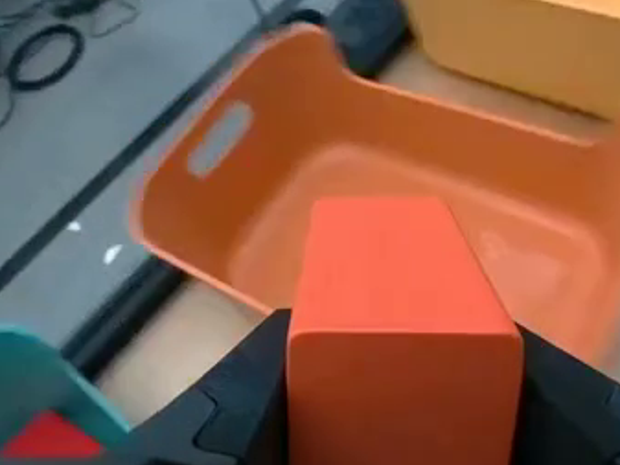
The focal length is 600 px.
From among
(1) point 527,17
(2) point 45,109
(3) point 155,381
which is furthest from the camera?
(2) point 45,109

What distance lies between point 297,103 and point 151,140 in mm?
1472

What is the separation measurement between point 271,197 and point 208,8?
1834mm

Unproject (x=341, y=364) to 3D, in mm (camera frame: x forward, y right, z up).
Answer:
(76, 4, -17)

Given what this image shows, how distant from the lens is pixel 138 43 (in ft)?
6.56

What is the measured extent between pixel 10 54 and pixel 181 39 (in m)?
0.72

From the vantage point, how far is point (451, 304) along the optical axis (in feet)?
0.27

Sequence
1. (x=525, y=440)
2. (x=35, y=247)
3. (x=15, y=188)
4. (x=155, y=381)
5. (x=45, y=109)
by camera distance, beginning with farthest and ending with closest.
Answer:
1. (x=45, y=109)
2. (x=15, y=188)
3. (x=35, y=247)
4. (x=155, y=381)
5. (x=525, y=440)

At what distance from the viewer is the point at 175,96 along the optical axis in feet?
5.86

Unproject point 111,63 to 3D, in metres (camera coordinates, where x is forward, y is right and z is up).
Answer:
(1.986, -0.654, 0.558)

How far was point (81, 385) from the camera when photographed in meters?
0.26

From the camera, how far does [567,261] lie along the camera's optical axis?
0.919 ft

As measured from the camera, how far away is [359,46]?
0.38 meters

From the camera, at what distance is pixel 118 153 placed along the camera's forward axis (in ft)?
5.67

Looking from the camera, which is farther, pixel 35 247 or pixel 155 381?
pixel 35 247

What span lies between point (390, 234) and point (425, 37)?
0.28 meters

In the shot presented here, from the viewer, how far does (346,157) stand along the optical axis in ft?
1.14

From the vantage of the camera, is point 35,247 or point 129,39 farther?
point 129,39

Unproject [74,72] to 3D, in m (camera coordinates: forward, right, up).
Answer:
(2.020, -0.789, 0.536)

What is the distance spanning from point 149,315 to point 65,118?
5.771 feet

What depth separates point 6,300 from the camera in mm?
1540

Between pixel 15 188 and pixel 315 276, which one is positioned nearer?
pixel 315 276

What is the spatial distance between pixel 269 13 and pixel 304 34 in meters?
1.70
